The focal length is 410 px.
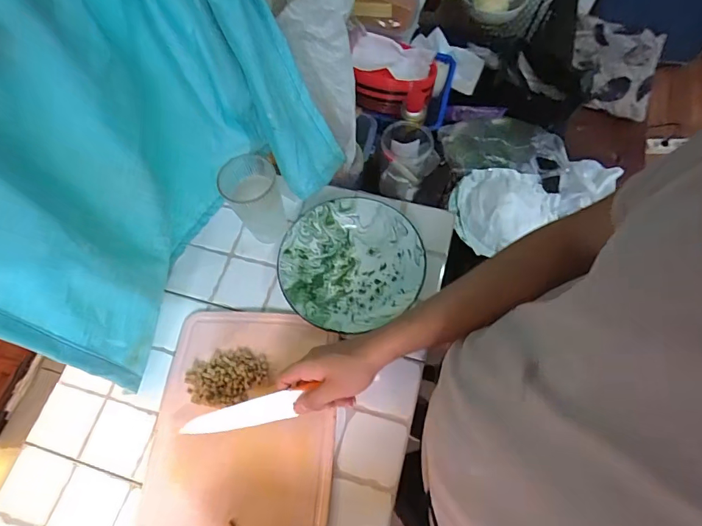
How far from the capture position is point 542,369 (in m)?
0.272

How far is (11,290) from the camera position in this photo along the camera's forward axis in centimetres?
33.5

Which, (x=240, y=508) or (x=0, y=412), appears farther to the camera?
(x=0, y=412)

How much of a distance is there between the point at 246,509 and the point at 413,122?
688mm

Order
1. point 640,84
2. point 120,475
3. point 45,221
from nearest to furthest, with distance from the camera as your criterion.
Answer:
point 45,221, point 120,475, point 640,84

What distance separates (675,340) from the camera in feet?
0.627

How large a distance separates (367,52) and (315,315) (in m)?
0.580

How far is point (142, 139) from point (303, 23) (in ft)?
0.947

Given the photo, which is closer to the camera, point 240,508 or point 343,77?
point 240,508

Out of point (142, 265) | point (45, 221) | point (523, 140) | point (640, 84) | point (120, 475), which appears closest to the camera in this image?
point (45, 221)

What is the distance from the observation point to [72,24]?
327 millimetres

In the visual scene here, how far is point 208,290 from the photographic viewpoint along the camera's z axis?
63.0 centimetres

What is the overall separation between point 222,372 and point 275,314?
4.24 inches

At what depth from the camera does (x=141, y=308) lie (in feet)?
1.589

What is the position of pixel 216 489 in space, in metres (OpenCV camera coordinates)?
(-0.170, 0.286, 0.516)

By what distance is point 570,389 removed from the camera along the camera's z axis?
0.773 feet

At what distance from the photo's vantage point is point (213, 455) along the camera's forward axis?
529 millimetres

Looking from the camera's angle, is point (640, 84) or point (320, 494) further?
point (640, 84)

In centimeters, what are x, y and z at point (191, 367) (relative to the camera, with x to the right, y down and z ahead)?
(-22.4, 14.7, 57.4)

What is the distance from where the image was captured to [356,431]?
0.538 meters

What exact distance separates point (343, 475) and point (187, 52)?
0.543 m

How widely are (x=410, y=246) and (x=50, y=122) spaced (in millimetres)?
445

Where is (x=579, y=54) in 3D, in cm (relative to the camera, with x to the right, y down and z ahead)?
(70.2, -64.0, 125.3)
